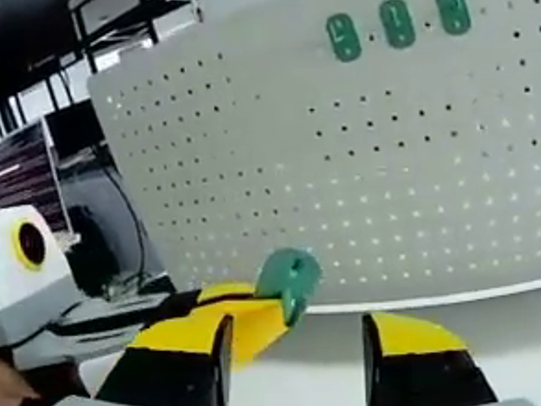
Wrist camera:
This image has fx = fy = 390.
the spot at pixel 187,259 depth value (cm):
54.0
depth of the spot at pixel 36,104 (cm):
470.7
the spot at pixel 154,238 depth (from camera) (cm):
55.0
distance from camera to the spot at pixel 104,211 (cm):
250.5
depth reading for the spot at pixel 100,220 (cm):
255.7
